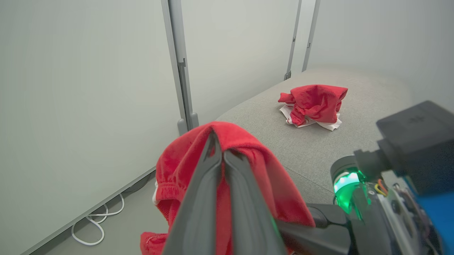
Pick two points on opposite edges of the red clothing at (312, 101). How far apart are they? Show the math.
Real size ≈ 9.5 cm
Opposite edges: (311, 85), (314, 120)
Apparent size = √((314 - 311)² + (120 - 85)²) = 35 px
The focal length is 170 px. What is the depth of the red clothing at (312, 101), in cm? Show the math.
Depth = focal length · real size / apparent size = 170 · 9.5 / 35 = 46.1 cm
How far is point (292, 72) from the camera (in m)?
1.547
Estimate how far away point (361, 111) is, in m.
0.568
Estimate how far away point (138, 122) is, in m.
0.648
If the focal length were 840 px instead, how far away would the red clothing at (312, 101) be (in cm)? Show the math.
Depth = focal length · real size / apparent size = 840 · 9.5 / 35 = 228.0 cm
